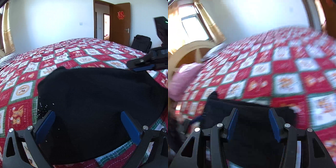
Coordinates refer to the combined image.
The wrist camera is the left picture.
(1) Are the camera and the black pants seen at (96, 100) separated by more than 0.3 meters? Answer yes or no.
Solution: no
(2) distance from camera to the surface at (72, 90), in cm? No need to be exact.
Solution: 12
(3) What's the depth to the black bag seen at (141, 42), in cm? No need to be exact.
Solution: 151
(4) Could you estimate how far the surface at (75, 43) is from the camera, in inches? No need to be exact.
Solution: 32
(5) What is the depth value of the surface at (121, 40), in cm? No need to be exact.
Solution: 217
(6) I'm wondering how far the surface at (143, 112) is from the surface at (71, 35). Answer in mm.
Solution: 2482
